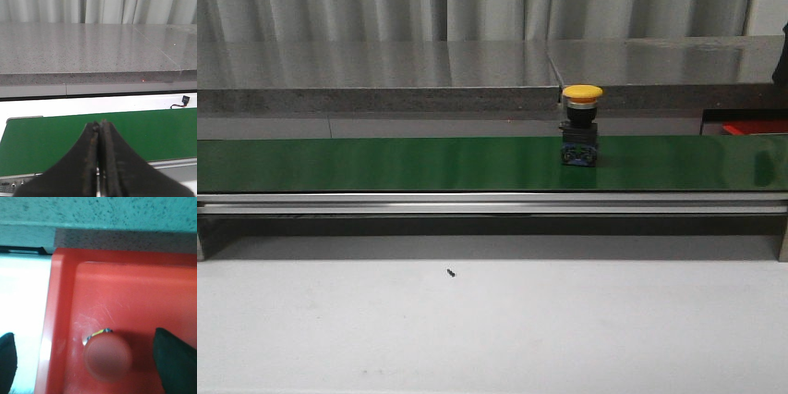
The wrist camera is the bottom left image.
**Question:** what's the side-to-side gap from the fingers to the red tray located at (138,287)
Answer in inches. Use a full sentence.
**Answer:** The left/right displacement of the red tray located at (138,287) relative to the tool tip is 2.4 in to the right.

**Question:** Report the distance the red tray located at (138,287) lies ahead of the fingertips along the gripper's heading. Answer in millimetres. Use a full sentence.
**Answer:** The forward distance from the fingertips along the gripper's axis to the red tray located at (138,287) is 126 mm.

